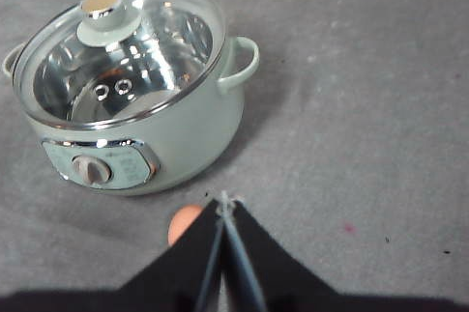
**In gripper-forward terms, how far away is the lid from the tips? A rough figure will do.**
about 420 millimeters

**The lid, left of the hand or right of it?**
left

